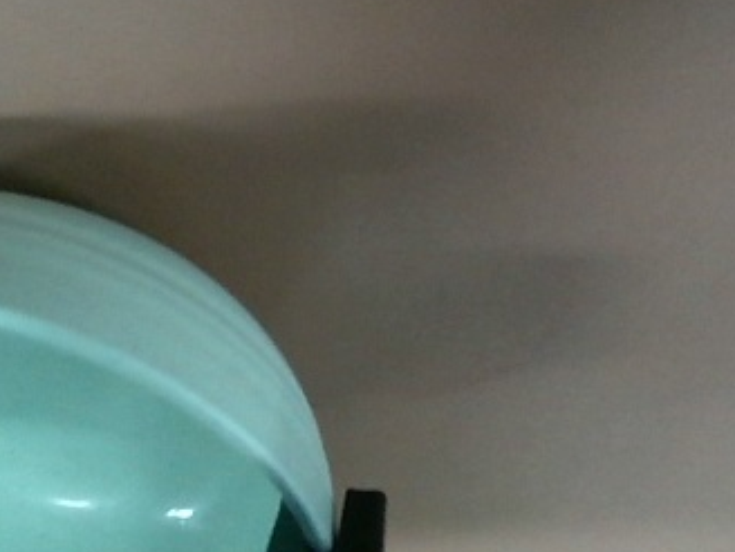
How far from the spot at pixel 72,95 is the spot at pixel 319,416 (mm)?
My estimate is 92mm.
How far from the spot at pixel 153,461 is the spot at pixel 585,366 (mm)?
My estimate is 97mm.
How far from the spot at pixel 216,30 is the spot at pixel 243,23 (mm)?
My estimate is 5mm.
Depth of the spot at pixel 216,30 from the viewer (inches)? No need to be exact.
The spot at pixel 216,30 sits about 6in away.
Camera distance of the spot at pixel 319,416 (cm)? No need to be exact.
The depth is 20cm.
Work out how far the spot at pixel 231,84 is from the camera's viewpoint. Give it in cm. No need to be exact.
Around 15cm.
